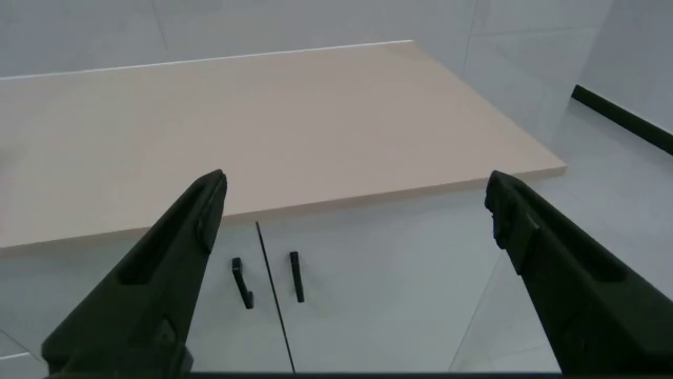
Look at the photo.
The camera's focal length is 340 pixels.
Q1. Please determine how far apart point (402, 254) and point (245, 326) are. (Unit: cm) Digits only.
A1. 30.6

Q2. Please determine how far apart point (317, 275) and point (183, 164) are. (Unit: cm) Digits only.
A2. 24.8

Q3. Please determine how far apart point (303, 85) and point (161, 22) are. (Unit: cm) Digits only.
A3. 42.5

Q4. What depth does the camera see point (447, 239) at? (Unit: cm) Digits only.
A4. 49.3

